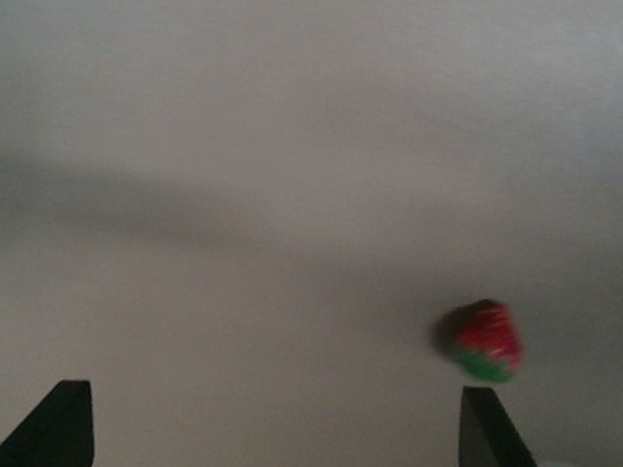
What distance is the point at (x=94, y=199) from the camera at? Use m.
0.286 meters.

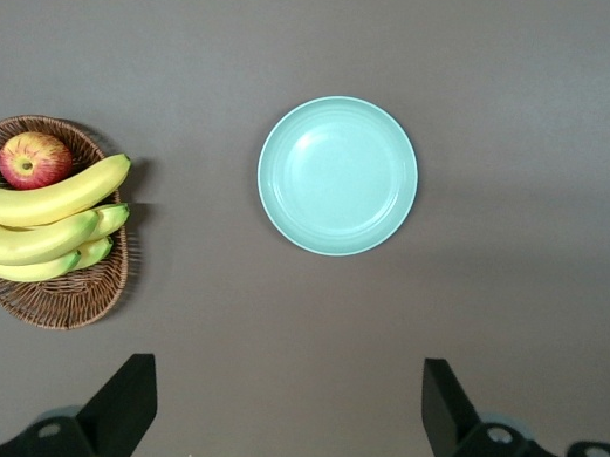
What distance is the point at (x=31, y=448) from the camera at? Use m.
0.102 meters.

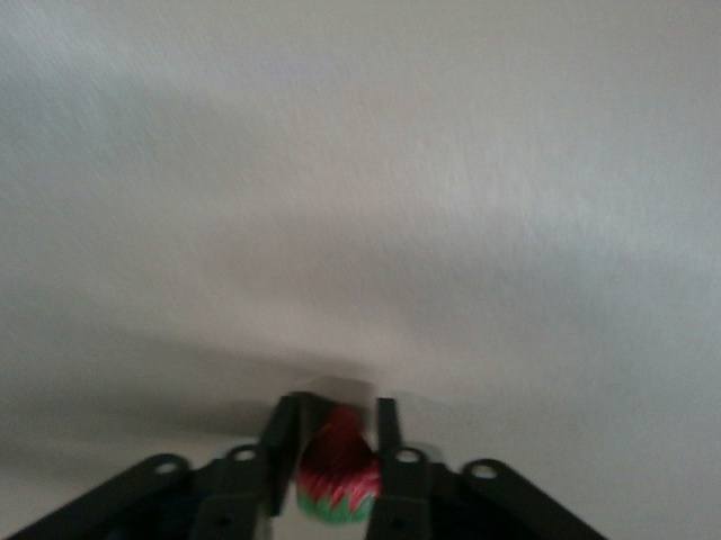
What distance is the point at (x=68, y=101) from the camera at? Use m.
0.128 meters.

